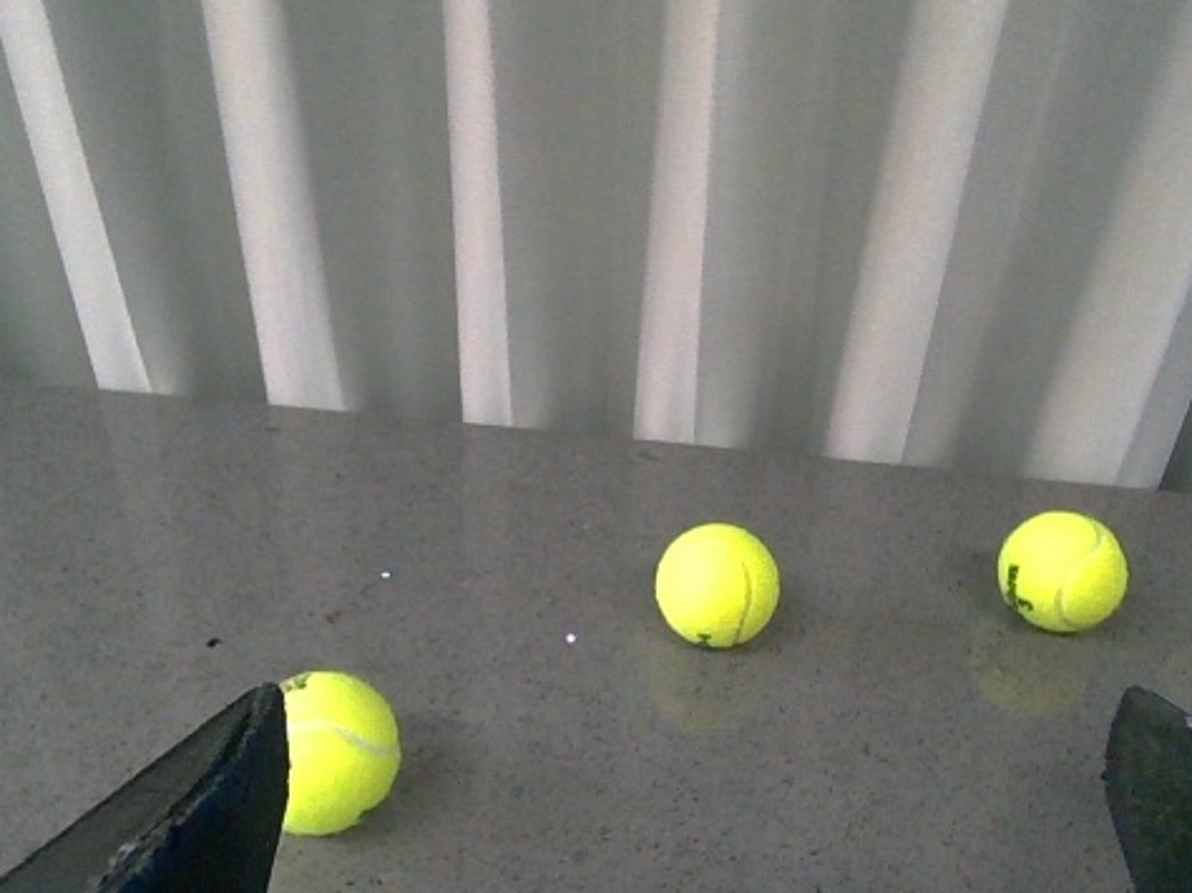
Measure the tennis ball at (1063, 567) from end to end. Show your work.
Physical span: about 6.9 cm
Endpoints: (1063, 511), (1063, 632)
Apparent span = 632 - 511 = 121 px
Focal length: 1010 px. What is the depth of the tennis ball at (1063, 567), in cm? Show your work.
Depth = focal length * physical span / apparent span = 1010 * 6.9 / 121 = 57.6 cm
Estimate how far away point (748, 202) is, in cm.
66.1
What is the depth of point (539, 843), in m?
0.432
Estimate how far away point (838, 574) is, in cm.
62.9
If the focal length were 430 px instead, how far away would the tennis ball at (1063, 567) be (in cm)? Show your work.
Depth = focal length * physical span / apparent span = 430 * 6.9 / 121 = 24.5 cm
